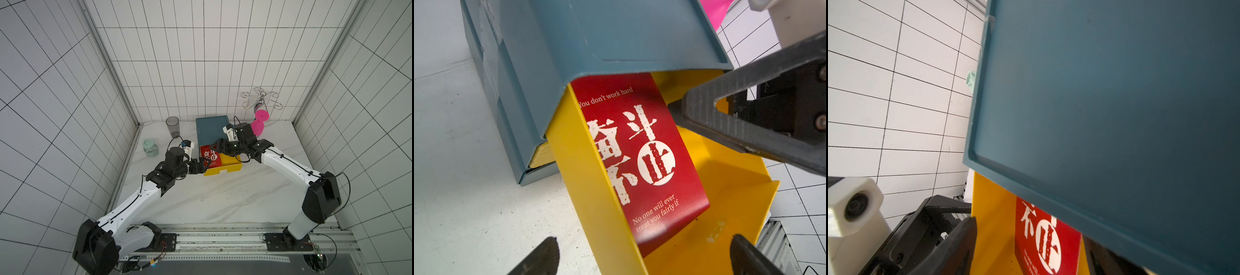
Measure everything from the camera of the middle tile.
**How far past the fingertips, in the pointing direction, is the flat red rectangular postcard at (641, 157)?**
Approx. 2.3 inches.

